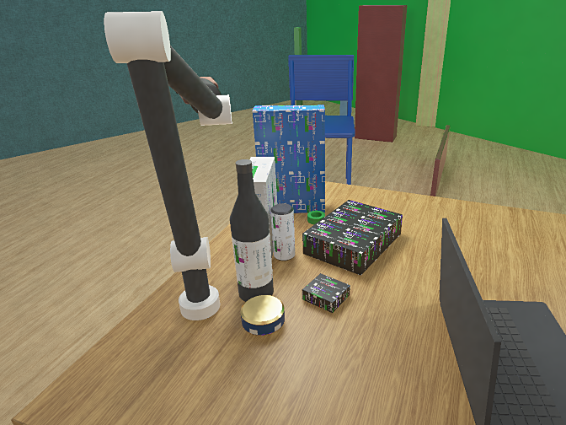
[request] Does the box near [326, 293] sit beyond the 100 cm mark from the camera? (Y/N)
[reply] N.
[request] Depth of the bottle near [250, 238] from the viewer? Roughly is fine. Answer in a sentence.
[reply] The picture puts the bottle near [250, 238] at a depth of 82 cm.
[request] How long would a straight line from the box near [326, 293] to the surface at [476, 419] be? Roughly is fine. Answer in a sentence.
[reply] The distance from the box near [326, 293] to the surface at [476, 419] is 36 cm.
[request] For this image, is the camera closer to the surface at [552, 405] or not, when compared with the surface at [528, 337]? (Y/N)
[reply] Y.
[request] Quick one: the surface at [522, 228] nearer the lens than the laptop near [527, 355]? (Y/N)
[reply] N.
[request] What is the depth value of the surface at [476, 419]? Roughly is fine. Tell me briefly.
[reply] The surface at [476, 419] is at a depth of 60 cm.
